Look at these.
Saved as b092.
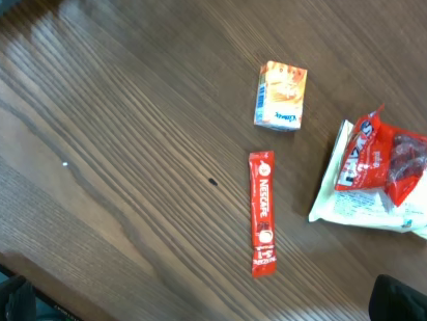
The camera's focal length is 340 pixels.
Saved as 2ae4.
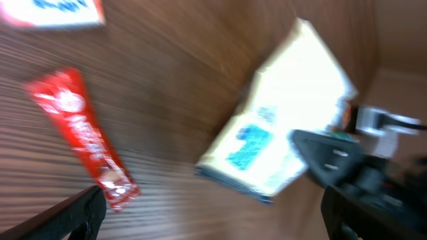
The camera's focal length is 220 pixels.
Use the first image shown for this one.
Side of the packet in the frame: right.
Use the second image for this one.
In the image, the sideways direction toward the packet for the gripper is left.
